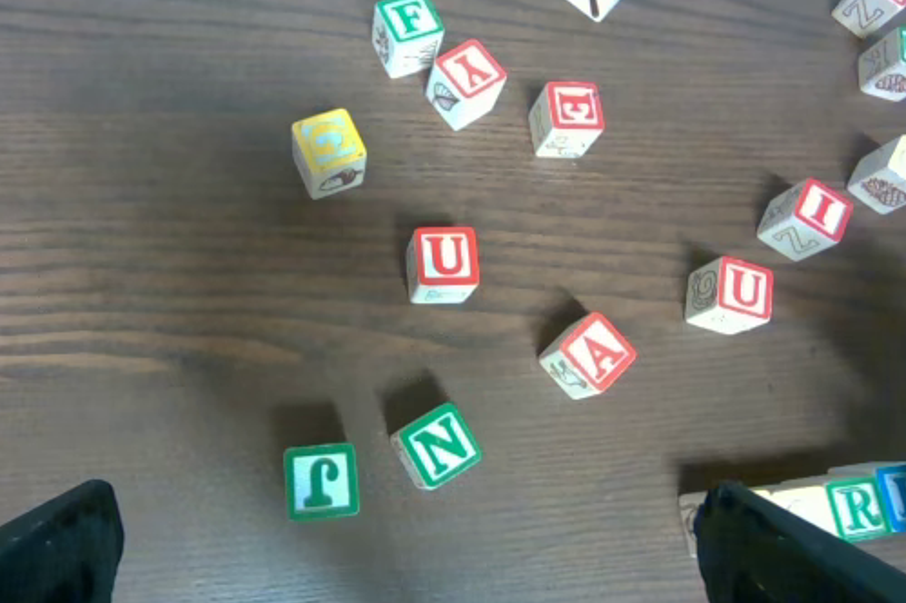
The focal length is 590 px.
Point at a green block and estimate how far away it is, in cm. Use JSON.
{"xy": [320, 467], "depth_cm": 25.3}
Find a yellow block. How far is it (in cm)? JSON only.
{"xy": [324, 133], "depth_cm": 29.6}
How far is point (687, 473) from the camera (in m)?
0.307
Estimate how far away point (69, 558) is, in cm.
8.5
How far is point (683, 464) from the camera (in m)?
0.308
